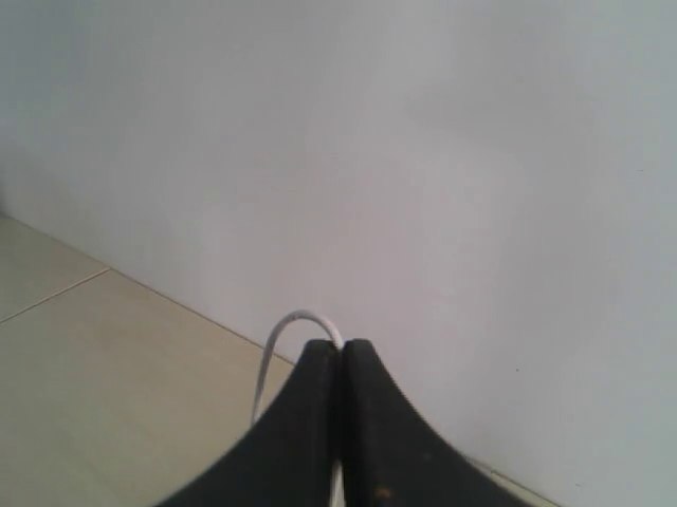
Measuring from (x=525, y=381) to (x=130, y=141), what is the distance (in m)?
0.661

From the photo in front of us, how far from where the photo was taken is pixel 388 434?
78mm

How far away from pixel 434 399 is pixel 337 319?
0.161 metres

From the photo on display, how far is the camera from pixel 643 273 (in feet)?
1.504

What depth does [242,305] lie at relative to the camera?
2.728ft

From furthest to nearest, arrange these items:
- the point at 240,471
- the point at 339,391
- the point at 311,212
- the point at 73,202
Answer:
the point at 73,202, the point at 311,212, the point at 339,391, the point at 240,471

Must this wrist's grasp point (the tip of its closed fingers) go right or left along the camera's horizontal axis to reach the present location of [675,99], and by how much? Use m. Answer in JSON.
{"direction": "right", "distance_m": 0.256}

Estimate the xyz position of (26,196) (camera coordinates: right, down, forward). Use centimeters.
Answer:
(-65.9, -7.6, 112.1)

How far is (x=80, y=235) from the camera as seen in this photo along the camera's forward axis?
105.3 cm

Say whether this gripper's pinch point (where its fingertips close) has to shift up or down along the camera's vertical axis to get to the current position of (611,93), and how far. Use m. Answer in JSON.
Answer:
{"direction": "up", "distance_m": 0.143}

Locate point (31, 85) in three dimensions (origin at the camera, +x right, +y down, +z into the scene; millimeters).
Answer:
(-538, -260, 928)

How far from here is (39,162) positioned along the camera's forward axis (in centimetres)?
102.6

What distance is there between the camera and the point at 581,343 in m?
0.519

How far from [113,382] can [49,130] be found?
19.19 inches

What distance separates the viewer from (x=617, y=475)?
55.6 centimetres

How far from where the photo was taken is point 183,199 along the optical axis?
80.7cm

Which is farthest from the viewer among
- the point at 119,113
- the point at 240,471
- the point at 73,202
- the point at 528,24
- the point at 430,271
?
the point at 73,202

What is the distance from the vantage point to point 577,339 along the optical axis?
52.0 centimetres

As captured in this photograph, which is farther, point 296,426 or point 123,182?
point 123,182

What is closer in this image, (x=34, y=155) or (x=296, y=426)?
(x=296, y=426)

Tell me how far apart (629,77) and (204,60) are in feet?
1.569

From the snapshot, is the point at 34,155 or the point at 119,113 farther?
the point at 34,155

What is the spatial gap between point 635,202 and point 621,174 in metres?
0.026

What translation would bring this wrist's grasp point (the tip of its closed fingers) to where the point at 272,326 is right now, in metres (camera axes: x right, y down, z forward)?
(-0.099, 0.114, 0.686)

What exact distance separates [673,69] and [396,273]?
337 mm

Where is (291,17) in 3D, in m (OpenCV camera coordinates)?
(-0.048, -0.231, 0.562)

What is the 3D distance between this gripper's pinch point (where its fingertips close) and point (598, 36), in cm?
39.9
